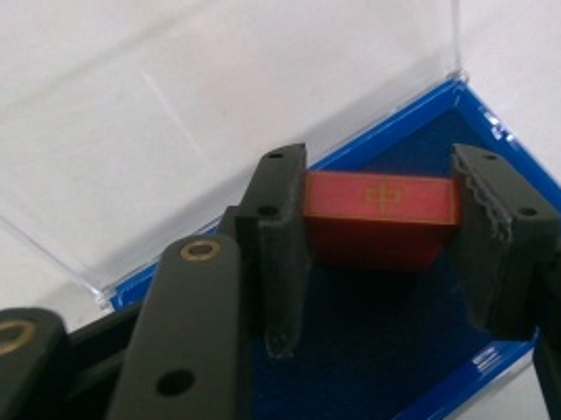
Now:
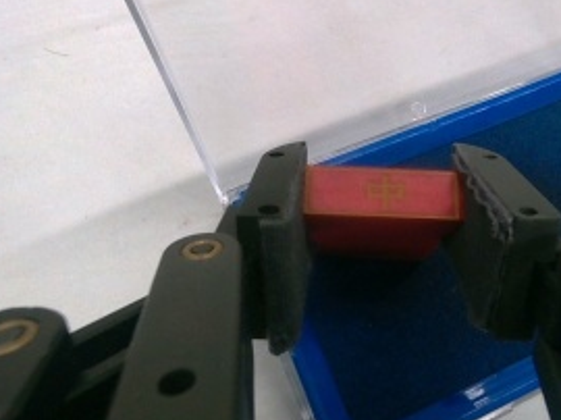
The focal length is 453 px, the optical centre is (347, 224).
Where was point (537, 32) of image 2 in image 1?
[404, 53]
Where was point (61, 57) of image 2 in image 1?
out of view
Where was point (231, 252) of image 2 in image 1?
on the gripper
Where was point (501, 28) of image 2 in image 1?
[369, 56]
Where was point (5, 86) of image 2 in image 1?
out of view
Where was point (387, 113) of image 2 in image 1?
hidden
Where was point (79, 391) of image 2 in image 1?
on the gripper
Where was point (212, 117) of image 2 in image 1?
[93, 207]
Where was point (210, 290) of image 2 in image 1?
on the gripper
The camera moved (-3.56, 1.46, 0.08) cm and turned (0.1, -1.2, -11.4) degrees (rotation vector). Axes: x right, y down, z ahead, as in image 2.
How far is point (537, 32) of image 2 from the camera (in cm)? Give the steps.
Same point in image 1: (404, 53)
Lens distortion: small
With the camera's turn undone = (404, 53) rotated by (-0.1, 1.2, 11.4) degrees = (446, 69)
Disparity in x = 446 - 537 = -91 px
Pixels from centre = 446 - 347 = 99 px
Depth = (focal length · move right - pixels from centre · move ahead) / disparity = (453 · (-3.56) - 99 · 0.08) / (-91) = (-1612.68 - 7.92) / (-91) = -1620.6 / (-91) = 17.8 cm
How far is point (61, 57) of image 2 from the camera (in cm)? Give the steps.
Same point in image 1: out of view, so can't triangulate
Depth ≈ 16.4 cm
